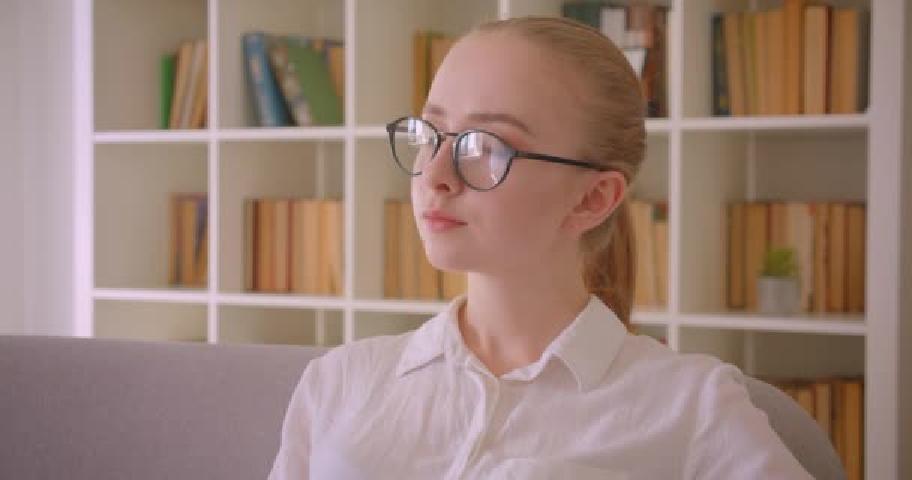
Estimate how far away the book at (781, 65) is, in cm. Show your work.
Edge pixels: (786, 4), (786, 114)
Physical size ~ 24.9 cm
Size in pixels = 114 - 4 = 110 px
Focal length ~ 1050 px
Depth = focal length * physical size / size in pixels = 1050 * 24.9 / 110 = 237.7 cm
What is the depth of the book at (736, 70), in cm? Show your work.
Edge pixels: (732, 13), (736, 116)
Physical size ~ 23.8 cm
Size in pixels = sqrt((736 - 732)**2 + (116 - 13)**2) = 103 px
Depth = focal length * physical size / size in pixels = 1050 * 23.8 / 103 = 242.6 cm
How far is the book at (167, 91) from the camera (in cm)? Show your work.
Edge pixels: (168, 53), (164, 128)
Physical size ~ 22.2 cm
Size in pixels = sqrt((168 - 164)**2 + (128 - 53)**2) = 75 px
Depth = focal length * physical size / size in pixels = 1050 * 22.2 / 75 = 310.8 cm
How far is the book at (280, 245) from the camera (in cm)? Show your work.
Edge pixels: (282, 199), (280, 292)
Physical size ~ 25.3 cm
Size in pixels = sqrt((282 - 280)**2 + (292 - 199)**2) = 93 px
Depth = focal length * physical size / size in pixels = 1050 * 25.3 / 93 = 285.6 cm
